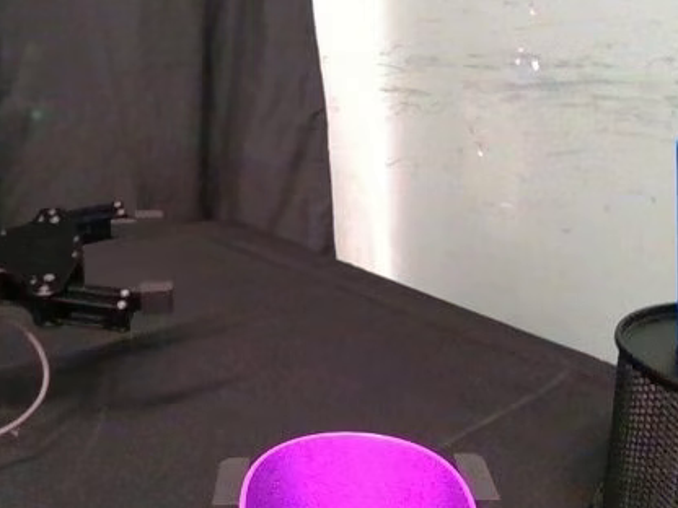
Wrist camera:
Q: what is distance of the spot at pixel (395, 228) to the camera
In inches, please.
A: 42
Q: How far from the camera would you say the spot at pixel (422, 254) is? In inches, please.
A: 41
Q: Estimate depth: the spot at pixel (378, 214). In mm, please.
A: 1108
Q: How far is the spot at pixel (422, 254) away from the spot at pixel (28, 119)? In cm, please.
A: 60
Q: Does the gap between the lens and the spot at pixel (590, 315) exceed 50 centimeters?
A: yes
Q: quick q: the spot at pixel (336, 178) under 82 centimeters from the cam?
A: no
